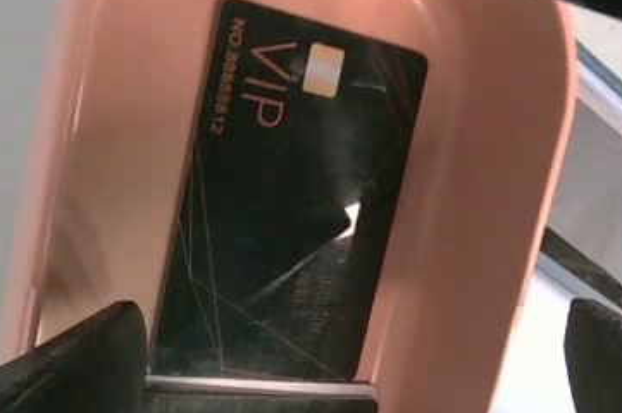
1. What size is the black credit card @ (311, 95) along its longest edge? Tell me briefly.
Approximately 8.0 centimetres.
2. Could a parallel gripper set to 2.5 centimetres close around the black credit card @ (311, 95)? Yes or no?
no
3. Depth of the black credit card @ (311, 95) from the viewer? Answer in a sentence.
Its depth is about 16.3 centimetres.
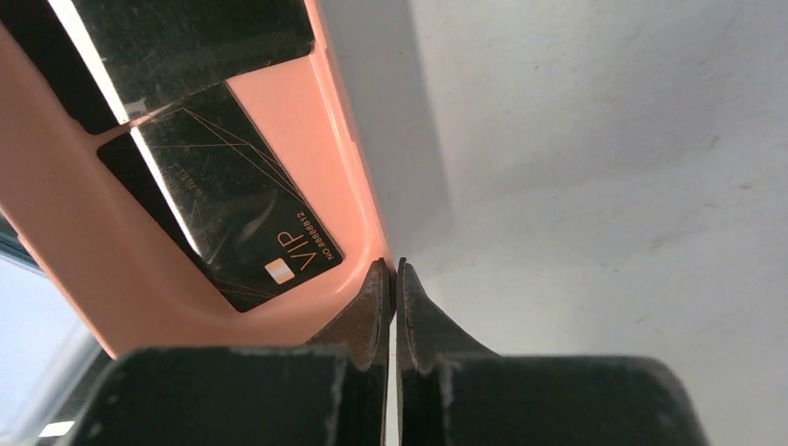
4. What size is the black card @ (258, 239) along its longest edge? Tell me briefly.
Approximately 8.3 centimetres.
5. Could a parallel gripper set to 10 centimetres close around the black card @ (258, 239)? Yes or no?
yes
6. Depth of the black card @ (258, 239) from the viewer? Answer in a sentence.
Its depth is about 16.1 centimetres.
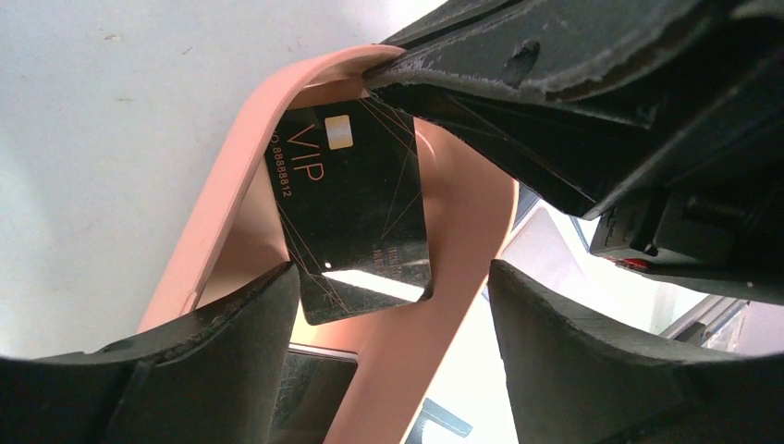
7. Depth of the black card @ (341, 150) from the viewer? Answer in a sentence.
Its depth is about 14.7 centimetres.
